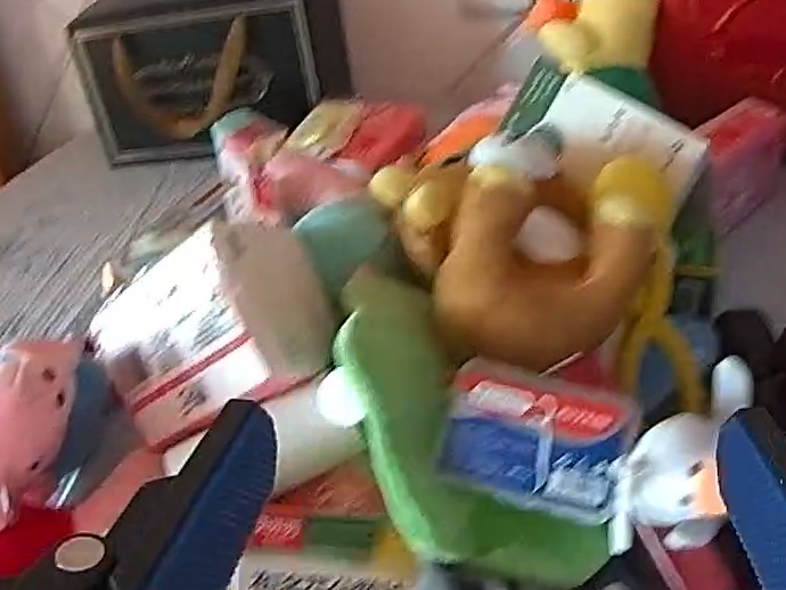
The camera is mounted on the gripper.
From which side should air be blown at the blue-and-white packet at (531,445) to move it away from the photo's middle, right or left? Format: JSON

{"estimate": "left"}

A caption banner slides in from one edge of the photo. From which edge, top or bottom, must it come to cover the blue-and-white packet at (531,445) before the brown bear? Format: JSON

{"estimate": "bottom"}

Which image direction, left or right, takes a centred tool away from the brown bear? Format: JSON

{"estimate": "left"}

